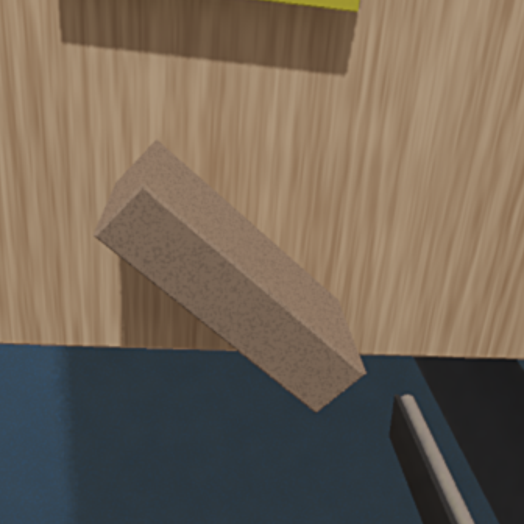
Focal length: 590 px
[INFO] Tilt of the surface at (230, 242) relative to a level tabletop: 90 deg
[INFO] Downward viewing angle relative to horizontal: 62 deg
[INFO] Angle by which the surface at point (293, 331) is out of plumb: 90 deg
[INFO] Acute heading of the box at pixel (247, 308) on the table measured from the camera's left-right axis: 45 deg
